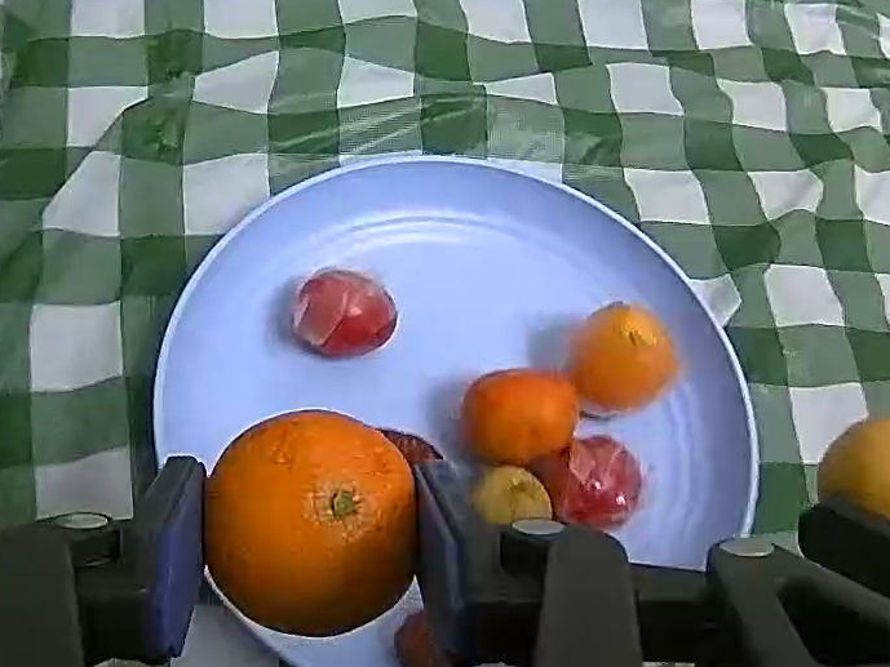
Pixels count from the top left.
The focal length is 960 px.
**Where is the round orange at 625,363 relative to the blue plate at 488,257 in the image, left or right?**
right

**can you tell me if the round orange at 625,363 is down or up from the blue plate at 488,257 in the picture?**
down

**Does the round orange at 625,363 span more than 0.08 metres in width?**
no

